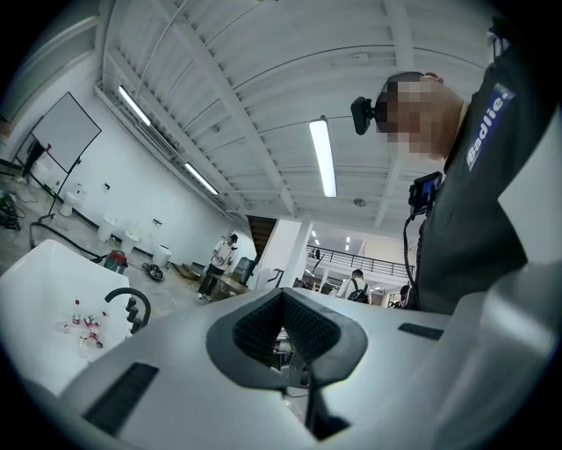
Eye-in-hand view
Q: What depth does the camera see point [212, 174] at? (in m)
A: ~3.305m
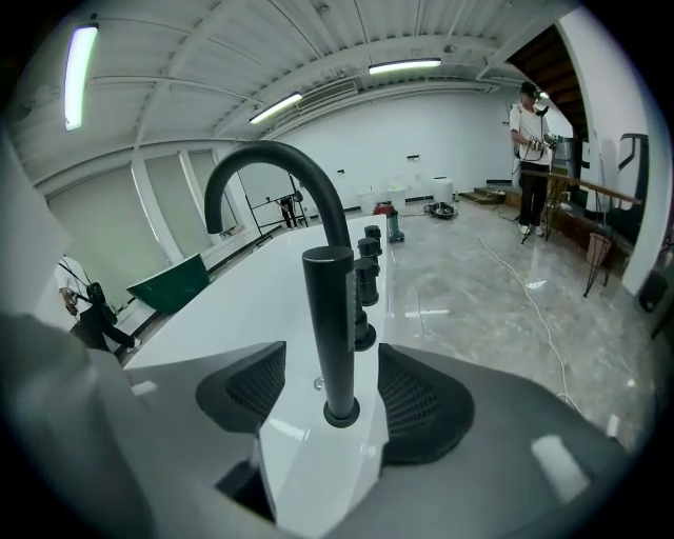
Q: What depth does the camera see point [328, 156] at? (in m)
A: ~3.766m
